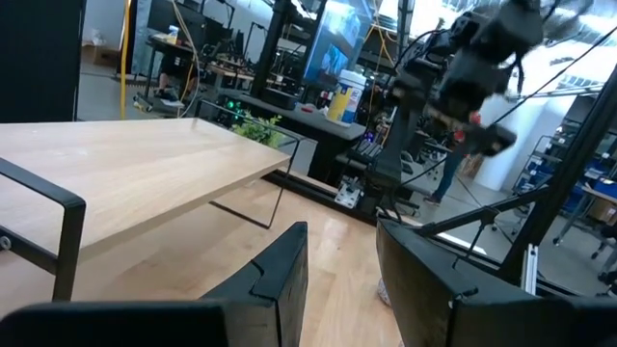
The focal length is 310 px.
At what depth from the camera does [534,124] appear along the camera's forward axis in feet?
13.186

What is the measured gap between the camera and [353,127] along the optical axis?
130.0 cm

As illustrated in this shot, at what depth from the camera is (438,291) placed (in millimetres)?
64

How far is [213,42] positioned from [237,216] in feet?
14.392

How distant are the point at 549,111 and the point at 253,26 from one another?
4066 mm

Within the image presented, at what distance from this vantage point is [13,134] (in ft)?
0.908

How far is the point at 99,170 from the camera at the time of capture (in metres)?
0.268

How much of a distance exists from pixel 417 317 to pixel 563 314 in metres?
0.043

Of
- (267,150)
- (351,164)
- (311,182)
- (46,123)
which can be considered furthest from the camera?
(351,164)

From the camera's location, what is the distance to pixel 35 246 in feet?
0.549

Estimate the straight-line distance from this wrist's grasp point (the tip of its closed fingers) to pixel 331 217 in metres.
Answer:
0.634

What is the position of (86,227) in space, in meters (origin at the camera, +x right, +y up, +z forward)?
(-0.139, -0.032, 0.192)

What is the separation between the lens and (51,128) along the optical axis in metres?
0.315

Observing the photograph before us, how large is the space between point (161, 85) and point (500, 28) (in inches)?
188.98

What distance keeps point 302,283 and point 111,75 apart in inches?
219.06

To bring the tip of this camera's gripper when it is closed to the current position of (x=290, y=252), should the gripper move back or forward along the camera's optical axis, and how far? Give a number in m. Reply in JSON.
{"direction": "back", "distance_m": 0.030}

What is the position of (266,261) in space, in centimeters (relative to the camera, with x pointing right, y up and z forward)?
(-1.1, -2.0, 7.5)

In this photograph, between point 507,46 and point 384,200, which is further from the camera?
point 384,200

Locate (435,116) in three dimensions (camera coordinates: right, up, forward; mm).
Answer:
(179, 88, 449)

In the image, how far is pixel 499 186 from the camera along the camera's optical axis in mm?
4292

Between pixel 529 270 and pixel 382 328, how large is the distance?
45.4 cm

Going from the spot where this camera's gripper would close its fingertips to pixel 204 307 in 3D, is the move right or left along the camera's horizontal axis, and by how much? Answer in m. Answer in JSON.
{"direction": "left", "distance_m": 0.022}

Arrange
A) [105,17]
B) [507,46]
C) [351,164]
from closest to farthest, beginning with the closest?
[507,46] < [351,164] < [105,17]

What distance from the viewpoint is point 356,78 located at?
124.6 cm

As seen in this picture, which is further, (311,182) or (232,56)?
(232,56)

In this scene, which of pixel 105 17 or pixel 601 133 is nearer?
pixel 601 133

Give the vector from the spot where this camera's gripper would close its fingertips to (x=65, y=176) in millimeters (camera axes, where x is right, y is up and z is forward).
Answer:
(-199, 19, 128)
